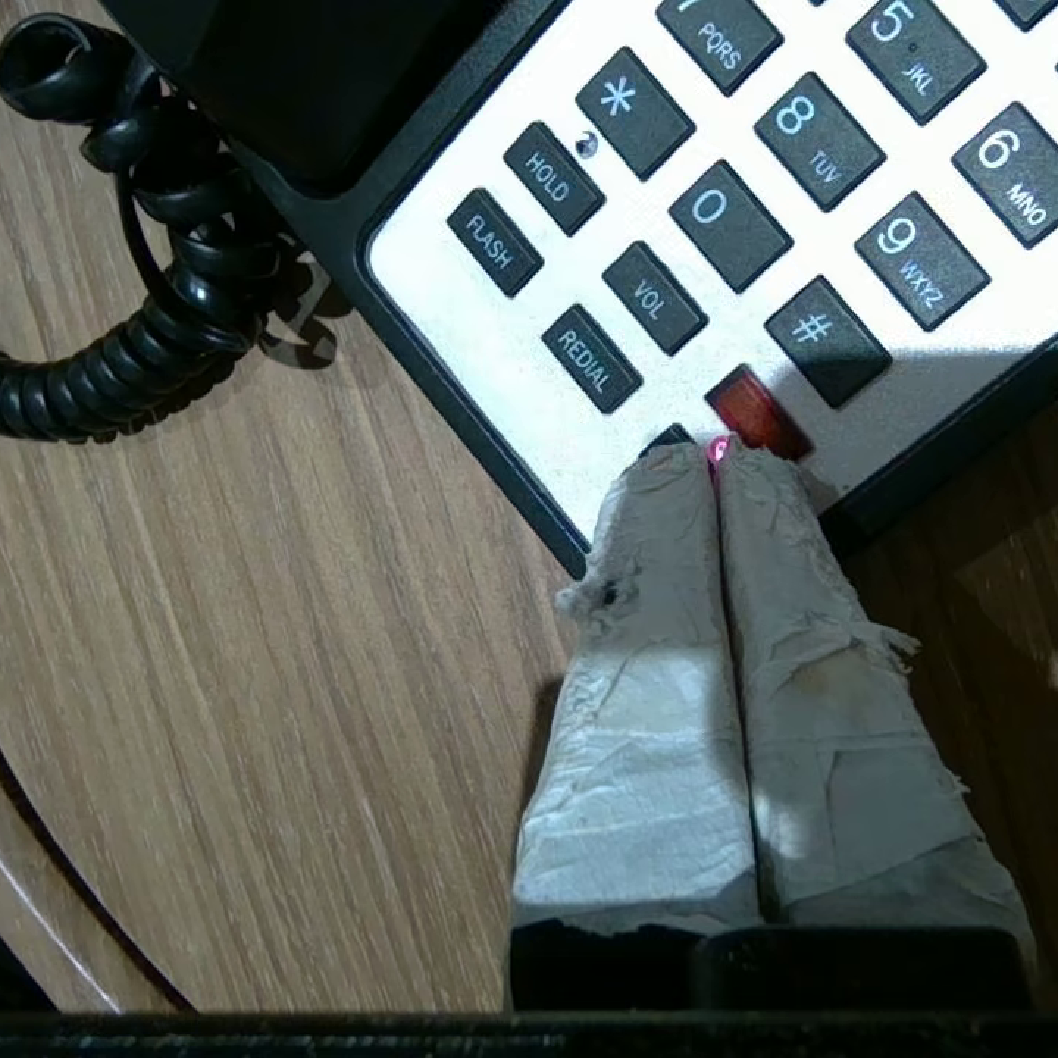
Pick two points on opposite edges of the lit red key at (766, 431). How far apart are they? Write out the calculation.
True size ≈ 1.4 cm
Opposite edges: (724, 380), (790, 460)
Size in pixels = √((790 − 724)² + (460 − 380)²) = 104 px
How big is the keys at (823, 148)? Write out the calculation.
True size ≈ 1.5 cm
Opposite edges: (780, 98), (856, 186)
Size in pixels = √((856 − 780)² + (186 − 98)²) = 116 px
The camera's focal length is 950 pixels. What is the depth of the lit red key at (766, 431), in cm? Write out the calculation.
Distance from the camera = focal length × true size / size in pixels = 950 × 1.4 / 104 = 12.8 cm
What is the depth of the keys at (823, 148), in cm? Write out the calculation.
Distance from the camera = focal length × true size / size in pixels = 950 × 1.5 / 116 = 12.3 cm
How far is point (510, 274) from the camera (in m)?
0.136
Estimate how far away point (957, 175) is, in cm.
11.6
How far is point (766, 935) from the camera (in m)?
0.066
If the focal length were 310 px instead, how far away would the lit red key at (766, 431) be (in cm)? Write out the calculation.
Distance from the camera = focal length × true size / size in pixels = 310 × 1.4 / 104 = 4.2 cm
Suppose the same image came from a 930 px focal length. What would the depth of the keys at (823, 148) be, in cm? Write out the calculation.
Distance from the camera = focal length × true size / size in pixels = 930 × 1.5 / 116 = 12.0 cm
